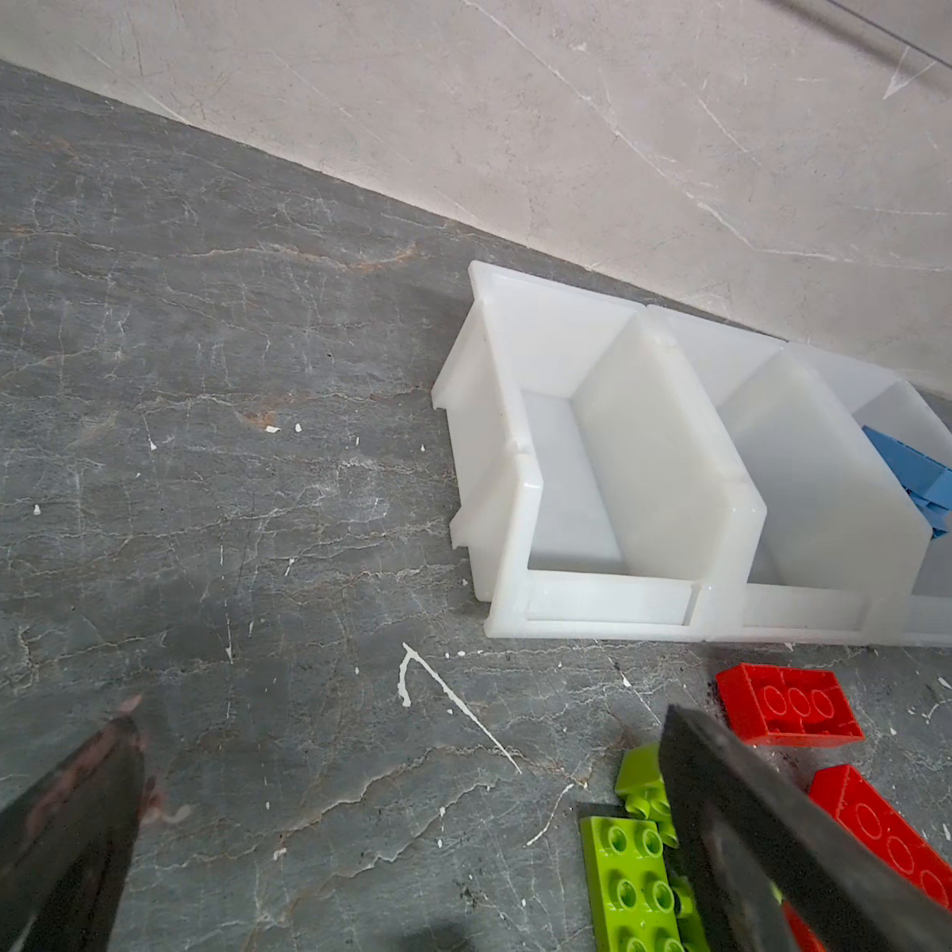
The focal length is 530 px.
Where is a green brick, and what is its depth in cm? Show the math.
Location: (630, 890)
Endpoints: (589, 891), (668, 879)
Size in pixels = sqrt((668 - 589)**2 + (891 - 879)**2) = 80 px
Physical size ~ 3.1 cm
Distance = focal length * physical size / size in pixels = 530 * 3.1 / 80 = 20.5 cm
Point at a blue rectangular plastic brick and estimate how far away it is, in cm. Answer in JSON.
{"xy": [927, 477], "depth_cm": 32.4}
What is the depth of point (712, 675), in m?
0.289
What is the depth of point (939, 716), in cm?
32.7
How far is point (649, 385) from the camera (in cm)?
30.8
